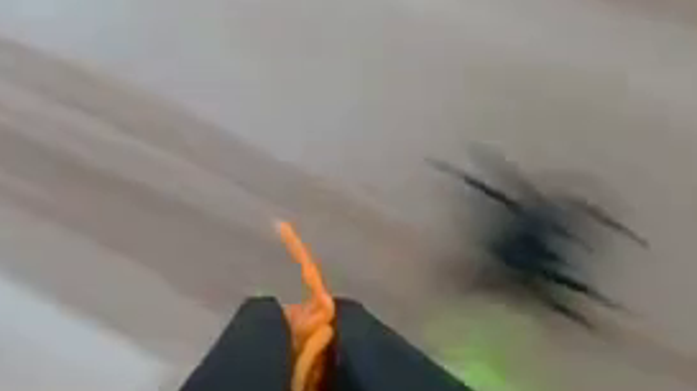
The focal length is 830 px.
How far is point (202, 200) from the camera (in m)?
0.17
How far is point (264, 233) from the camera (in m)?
0.17
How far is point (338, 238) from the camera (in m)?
0.16
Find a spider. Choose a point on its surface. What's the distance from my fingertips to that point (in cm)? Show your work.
Where the fingertips would meet: at (316, 333), depth ≈ 10.9 cm
Spider: at (539, 228), depth ≈ 14.6 cm
Forward = object depth − fingertip depth = 14.6 − 10.9 = 3.7 cm
Right of the fingertips ≈ 4.3 cm
Down from the fingertips ≈ -1.2 cm
Distance = √(forward² + right² + down²) = √(3.7² + 4.3² + (-1.2)²) = 5.8 cm
